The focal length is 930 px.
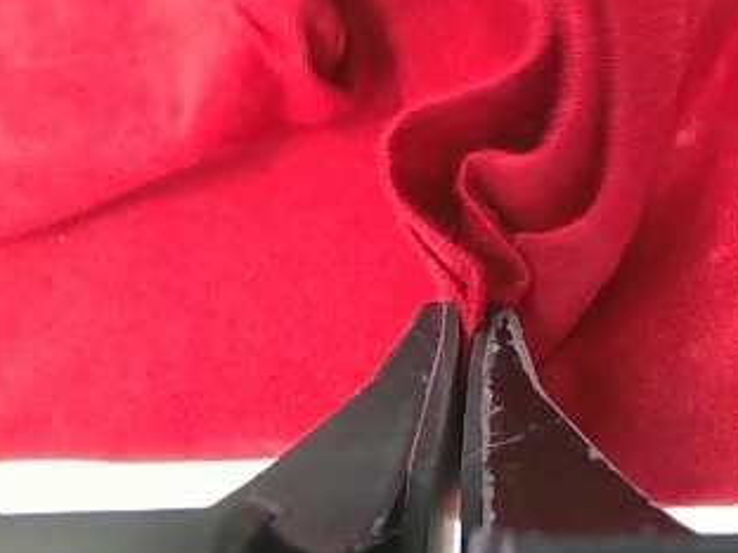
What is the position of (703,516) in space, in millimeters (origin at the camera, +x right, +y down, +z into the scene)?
(62, 45, 169)

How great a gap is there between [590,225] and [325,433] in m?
0.07

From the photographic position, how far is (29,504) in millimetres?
281

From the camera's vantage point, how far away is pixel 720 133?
0.527 feet

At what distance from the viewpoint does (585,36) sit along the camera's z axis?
5.49 inches

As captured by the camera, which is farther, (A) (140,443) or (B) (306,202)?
(A) (140,443)

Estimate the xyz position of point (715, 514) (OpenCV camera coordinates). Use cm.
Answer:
(6.4, 4.4, 16.7)

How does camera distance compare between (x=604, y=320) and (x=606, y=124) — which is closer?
(x=606, y=124)

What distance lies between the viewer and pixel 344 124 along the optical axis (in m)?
0.20

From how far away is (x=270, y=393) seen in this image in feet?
0.74

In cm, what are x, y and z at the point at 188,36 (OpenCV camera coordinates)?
(-3.8, -5.2, 20.2)

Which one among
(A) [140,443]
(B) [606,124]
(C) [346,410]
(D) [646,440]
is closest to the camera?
(C) [346,410]

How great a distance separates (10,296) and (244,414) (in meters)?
0.08

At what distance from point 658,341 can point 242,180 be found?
10.4cm

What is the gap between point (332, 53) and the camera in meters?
0.19

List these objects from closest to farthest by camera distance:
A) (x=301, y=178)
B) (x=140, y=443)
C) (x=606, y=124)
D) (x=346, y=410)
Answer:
1. (x=346, y=410)
2. (x=606, y=124)
3. (x=301, y=178)
4. (x=140, y=443)

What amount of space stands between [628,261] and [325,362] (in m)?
0.08

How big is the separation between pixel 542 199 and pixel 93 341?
14.3 centimetres

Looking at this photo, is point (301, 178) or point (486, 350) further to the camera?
point (301, 178)

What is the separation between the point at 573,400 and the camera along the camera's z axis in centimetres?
17.6

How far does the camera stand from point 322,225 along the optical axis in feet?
0.70

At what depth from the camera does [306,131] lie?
208mm

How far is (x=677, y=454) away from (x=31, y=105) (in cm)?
16.6
